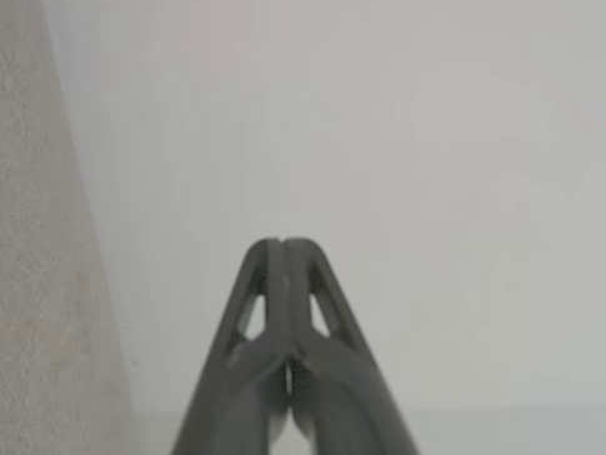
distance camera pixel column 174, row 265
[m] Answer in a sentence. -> Pixel column 174, row 265 appears at a camera distance of 0.741 m.
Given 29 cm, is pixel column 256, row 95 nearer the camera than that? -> no
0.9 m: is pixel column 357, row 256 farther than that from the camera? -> no
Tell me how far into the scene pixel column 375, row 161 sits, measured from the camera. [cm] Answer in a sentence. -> The range from the camera to pixel column 375, row 161 is 64.2 cm.
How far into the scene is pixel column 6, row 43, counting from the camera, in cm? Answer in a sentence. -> In camera coordinates, pixel column 6, row 43 has a depth of 28.8 cm.
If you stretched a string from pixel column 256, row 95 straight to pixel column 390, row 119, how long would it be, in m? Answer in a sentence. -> Pixel column 256, row 95 and pixel column 390, row 119 are 0.135 m apart.
